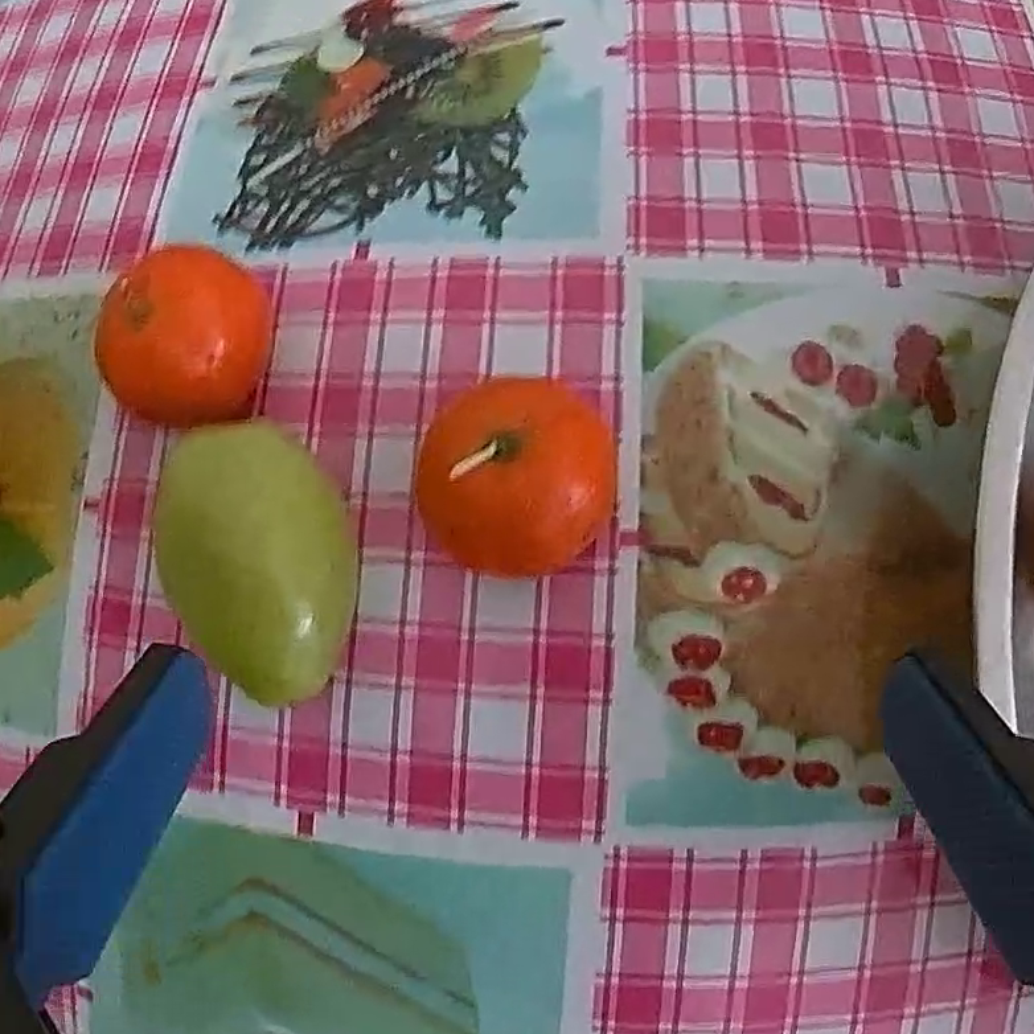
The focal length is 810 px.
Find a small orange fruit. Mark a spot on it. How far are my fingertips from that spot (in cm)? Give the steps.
Where the fingertips would meet: at (547, 644), depth ≈ 12.9 cm
Small orange fruit: at (518, 464), depth ≈ 13.5 cm
Forward = object depth − fingertip depth = 13.5 − 12.9 = 0.6 cm
Right of the fingertips ≈ -0.5 cm
Down from the fingertips ≈ -2.9 cm
Distance = √(forward² + right² + down²) = √(0.6² + (-0.5)² + (-2.9)²) = 3.0 cm
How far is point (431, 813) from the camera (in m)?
0.145
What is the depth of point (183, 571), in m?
0.132
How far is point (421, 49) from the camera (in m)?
0.199
